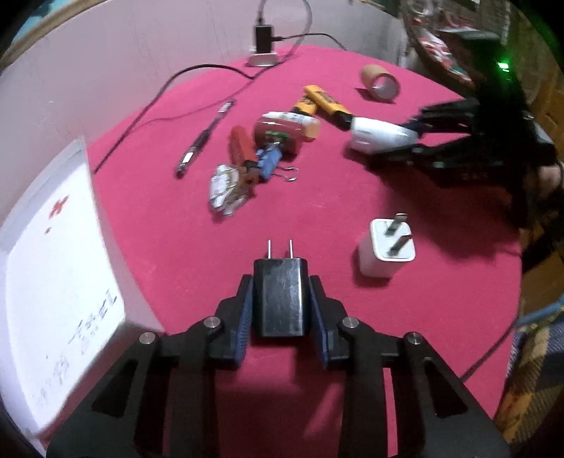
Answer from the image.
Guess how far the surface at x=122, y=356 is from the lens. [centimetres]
About 5.1 cm
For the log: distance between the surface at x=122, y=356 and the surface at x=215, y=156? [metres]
About 0.182 m
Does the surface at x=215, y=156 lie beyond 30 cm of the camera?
No
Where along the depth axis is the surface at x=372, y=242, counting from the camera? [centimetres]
About 11.2 cm
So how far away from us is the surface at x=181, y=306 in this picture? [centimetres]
About 12.0 cm
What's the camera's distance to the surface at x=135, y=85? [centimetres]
About 25.7 cm
